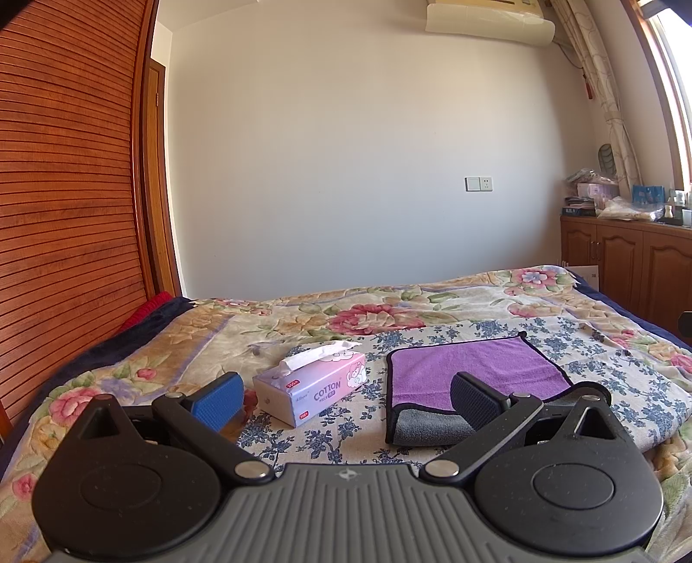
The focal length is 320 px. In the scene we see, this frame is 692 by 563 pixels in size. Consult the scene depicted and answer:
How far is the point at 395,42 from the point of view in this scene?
1529mm

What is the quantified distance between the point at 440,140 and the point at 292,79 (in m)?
0.98

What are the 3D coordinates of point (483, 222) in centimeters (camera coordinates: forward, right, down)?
(180.1, 81.6, -46.8)

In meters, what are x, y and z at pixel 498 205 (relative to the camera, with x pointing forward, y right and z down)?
(1.767, 0.917, -0.582)

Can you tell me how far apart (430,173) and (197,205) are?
145.9cm

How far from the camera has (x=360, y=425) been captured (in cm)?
40.6

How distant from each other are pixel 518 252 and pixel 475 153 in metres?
0.67

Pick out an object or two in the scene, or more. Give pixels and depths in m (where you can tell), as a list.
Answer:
- purple towel (471,368)
- wooden slatted wardrobe (64,216)
- pink tissue box (312,387): 0.425 m

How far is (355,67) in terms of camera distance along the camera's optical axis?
159.3 cm

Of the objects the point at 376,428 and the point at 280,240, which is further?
the point at 280,240

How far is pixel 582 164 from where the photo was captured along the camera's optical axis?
5.357 feet

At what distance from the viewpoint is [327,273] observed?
6.337ft

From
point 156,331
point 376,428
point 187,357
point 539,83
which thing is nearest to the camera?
point 376,428

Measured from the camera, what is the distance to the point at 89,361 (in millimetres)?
535

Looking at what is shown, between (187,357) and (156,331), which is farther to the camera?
(156,331)

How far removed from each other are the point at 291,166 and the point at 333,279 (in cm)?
73.2

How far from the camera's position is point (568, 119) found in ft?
5.12

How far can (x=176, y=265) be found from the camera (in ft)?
6.24
